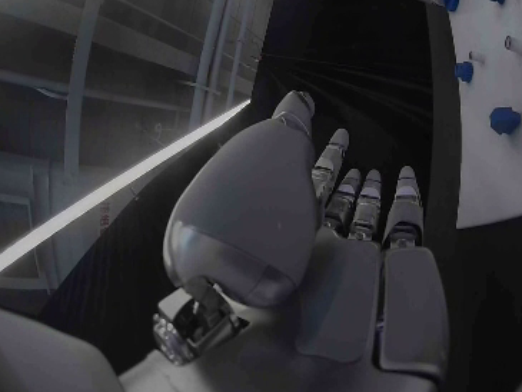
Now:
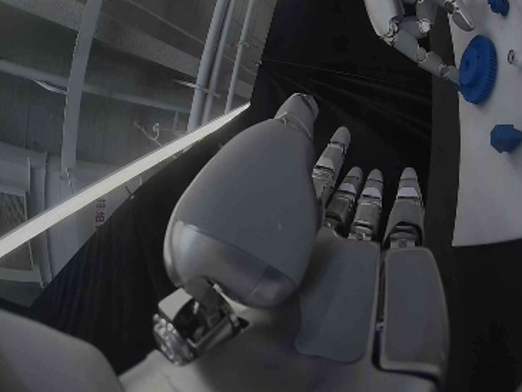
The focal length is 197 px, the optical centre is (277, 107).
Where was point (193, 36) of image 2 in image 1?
[192, 35]
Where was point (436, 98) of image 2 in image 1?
[436, 86]
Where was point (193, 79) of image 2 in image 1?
[193, 78]
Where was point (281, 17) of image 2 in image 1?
[279, 13]
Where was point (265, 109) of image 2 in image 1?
[265, 105]
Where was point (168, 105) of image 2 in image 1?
[168, 105]
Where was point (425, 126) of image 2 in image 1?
[426, 115]
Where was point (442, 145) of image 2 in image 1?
[443, 132]
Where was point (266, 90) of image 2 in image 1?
[267, 86]
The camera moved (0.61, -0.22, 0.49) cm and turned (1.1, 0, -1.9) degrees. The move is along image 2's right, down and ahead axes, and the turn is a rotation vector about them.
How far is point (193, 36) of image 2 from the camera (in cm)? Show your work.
In image 1: (192, 35)
Lens distortion: too large to triangulate
Depth ≈ 217.1 cm
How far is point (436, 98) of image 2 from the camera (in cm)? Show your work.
In image 1: (436, 86)
Lens distortion: too large to triangulate
Depth ≈ 31.2 cm
